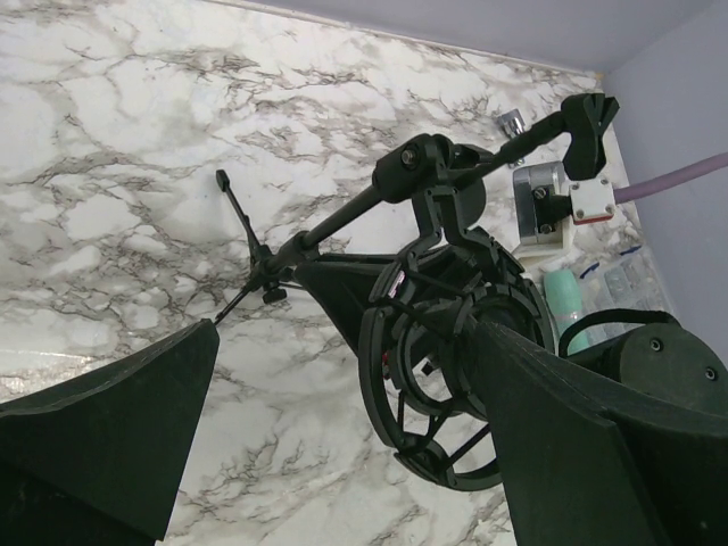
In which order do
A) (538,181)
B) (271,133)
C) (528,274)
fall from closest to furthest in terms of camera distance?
(538,181) → (271,133) → (528,274)

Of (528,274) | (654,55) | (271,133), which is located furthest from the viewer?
(654,55)

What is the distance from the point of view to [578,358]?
21.1 cm

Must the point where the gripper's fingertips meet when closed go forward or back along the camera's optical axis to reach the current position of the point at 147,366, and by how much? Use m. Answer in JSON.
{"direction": "back", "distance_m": 0.046}

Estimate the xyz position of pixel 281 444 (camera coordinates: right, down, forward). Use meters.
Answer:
(-0.082, 0.160, 0.428)

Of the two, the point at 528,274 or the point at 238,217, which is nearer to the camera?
the point at 238,217

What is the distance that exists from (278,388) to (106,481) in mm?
360

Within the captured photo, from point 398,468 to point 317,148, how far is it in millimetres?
368

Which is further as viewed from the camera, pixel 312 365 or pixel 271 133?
pixel 271 133

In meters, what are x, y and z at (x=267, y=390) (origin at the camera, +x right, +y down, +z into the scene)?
(-0.096, 0.109, 0.432)

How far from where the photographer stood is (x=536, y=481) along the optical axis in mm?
98

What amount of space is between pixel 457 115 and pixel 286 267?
395mm

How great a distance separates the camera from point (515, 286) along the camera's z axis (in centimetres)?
25.5

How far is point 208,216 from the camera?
17.37 inches

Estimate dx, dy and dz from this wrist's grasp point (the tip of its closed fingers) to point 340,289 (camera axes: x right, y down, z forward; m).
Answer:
(-0.011, -0.012, 0.145)

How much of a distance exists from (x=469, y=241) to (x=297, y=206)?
28.6cm

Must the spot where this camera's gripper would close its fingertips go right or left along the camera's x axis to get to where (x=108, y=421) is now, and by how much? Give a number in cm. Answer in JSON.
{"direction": "left", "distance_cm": 4.4}

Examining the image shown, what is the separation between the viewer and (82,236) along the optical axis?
0.386 m

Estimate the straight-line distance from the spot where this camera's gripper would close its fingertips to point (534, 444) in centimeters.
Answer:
6.9

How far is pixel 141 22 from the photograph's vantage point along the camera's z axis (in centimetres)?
45.1

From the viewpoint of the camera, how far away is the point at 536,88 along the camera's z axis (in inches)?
28.98

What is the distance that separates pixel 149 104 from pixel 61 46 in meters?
0.086

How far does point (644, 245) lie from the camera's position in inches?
31.13

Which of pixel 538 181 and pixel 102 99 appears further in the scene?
pixel 102 99

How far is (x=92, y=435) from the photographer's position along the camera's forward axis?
3.20 inches

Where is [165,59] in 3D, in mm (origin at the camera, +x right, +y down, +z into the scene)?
(-208, -225, 454)

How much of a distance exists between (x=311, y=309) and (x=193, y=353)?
0.341 meters
